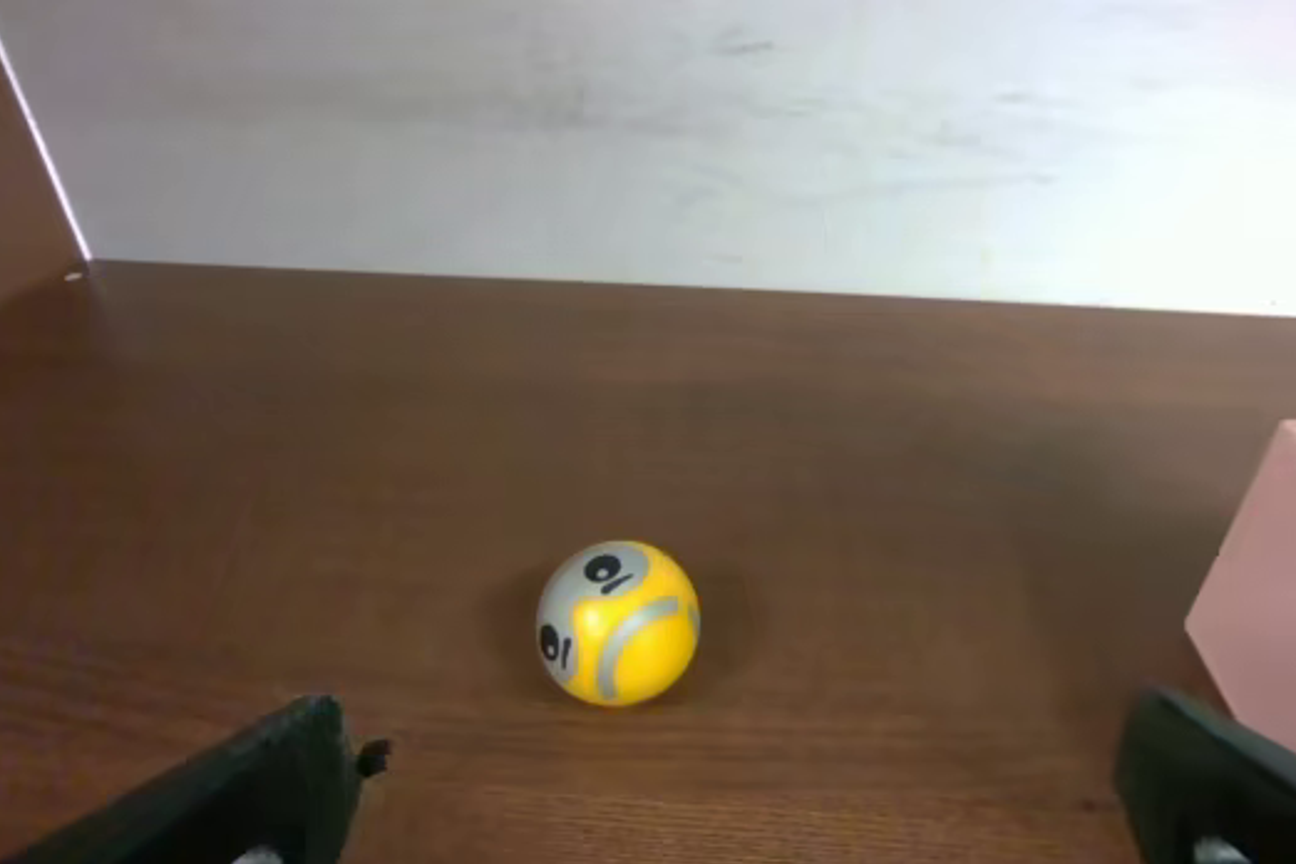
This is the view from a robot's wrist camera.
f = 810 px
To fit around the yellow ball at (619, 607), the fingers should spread 0.057 m.
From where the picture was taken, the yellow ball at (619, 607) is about 0.274 m away.
